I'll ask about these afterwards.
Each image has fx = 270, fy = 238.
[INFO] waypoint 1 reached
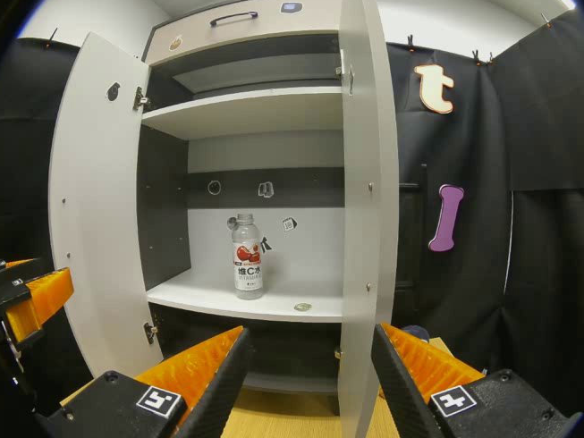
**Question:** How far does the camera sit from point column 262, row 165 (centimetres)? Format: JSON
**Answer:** {"answer_cm": 72.1}

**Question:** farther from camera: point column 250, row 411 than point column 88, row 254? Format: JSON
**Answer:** {"answer": true}

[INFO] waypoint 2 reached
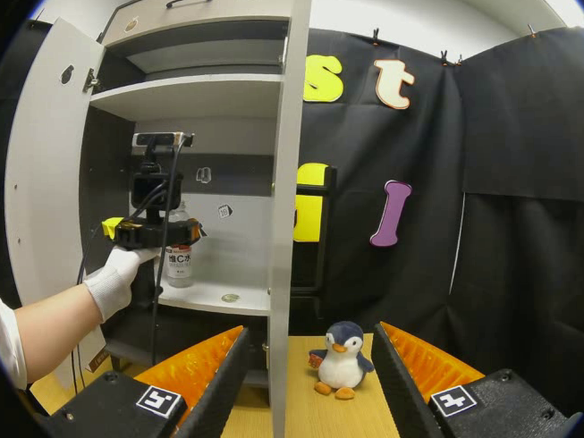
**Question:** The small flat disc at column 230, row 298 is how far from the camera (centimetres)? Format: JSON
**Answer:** {"answer_cm": 45.3}

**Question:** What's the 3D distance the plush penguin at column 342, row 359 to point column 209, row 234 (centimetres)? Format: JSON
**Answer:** {"answer_cm": 46.2}

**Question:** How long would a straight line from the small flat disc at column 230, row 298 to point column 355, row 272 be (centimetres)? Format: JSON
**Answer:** {"answer_cm": 71.6}

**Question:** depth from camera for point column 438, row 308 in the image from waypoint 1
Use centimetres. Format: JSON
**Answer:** {"answer_cm": 98.3}

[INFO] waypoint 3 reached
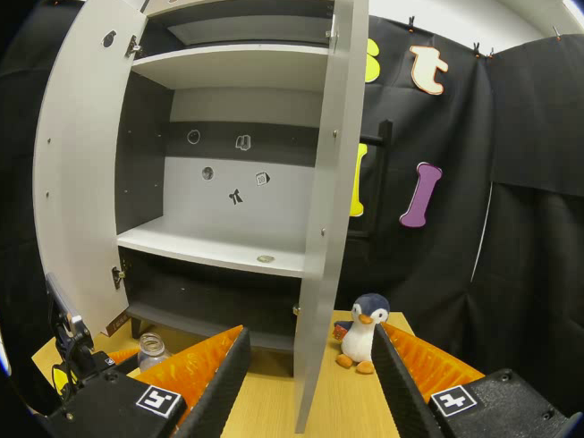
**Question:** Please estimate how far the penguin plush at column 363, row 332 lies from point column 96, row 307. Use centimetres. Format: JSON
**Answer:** {"answer_cm": 62.2}

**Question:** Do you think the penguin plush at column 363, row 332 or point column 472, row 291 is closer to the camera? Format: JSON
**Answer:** {"answer": "penguin plush at column 363, row 332"}

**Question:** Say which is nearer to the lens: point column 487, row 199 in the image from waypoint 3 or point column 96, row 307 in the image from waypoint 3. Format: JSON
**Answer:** {"answer": "point column 96, row 307 in the image from waypoint 3"}

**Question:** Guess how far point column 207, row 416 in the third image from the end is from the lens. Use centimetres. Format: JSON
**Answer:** {"answer_cm": 6.7}

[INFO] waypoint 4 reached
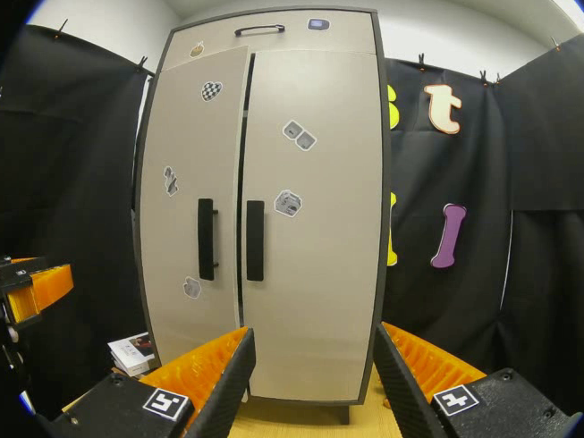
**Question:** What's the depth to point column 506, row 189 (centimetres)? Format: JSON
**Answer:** {"answer_cm": 92.4}

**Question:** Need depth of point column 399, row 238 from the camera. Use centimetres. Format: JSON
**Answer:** {"answer_cm": 98.6}

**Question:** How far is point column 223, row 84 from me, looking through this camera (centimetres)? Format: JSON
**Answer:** {"answer_cm": 47.2}

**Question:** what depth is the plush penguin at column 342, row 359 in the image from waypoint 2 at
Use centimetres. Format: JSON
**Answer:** {"answer_cm": 53.7}

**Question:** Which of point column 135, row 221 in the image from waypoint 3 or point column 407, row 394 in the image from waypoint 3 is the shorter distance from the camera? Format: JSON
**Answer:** {"answer": "point column 407, row 394 in the image from waypoint 3"}

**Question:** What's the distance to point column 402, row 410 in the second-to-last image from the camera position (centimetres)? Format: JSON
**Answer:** {"answer_cm": 7.5}

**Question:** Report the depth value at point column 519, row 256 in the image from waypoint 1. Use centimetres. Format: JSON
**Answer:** {"answer_cm": 83.4}

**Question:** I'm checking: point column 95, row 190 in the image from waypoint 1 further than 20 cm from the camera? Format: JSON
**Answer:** {"answer": true}

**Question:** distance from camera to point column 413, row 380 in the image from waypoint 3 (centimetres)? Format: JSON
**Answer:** {"answer_cm": 8.1}

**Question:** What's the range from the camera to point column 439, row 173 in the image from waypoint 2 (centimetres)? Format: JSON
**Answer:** {"answer_cm": 102.2}

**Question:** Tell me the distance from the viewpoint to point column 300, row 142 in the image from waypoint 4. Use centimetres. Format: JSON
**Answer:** {"answer_cm": 44.1}

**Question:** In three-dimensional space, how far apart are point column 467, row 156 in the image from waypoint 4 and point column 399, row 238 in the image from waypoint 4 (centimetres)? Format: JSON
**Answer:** {"answer_cm": 52.6}

